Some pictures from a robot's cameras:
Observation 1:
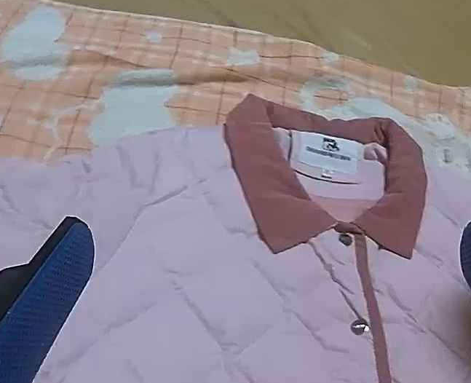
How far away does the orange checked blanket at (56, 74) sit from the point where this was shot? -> ~49.6 cm
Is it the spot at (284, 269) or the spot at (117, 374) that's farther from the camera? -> The spot at (284, 269)
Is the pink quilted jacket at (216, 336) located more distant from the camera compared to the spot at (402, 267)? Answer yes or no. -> No
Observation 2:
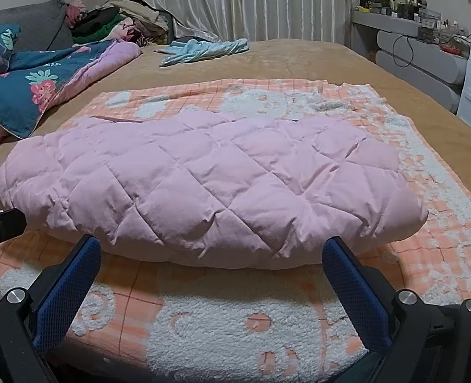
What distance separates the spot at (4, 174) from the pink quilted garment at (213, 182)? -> ~30.2 cm
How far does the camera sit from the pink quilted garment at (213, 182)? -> ~29.1 cm
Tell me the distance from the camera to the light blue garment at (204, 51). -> ~123.1 cm
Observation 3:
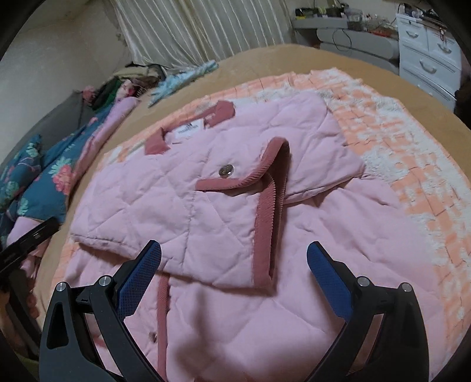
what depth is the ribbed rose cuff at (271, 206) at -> ~14.2 cm
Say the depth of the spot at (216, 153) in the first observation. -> ~45.7 cm
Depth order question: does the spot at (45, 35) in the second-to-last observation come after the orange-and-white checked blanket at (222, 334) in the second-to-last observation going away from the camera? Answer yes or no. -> Yes
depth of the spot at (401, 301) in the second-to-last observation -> ~7.2 cm
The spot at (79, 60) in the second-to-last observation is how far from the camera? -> ~101.5 cm
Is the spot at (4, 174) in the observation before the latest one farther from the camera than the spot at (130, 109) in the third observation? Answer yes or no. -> No
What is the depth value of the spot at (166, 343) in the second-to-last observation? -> ~26.7 cm
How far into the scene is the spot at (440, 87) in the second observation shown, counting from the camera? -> ~125.7 cm
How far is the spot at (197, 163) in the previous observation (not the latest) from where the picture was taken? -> ~30.8 cm
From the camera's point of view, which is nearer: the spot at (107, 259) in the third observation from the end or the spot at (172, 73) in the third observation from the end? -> The spot at (107, 259) in the third observation from the end
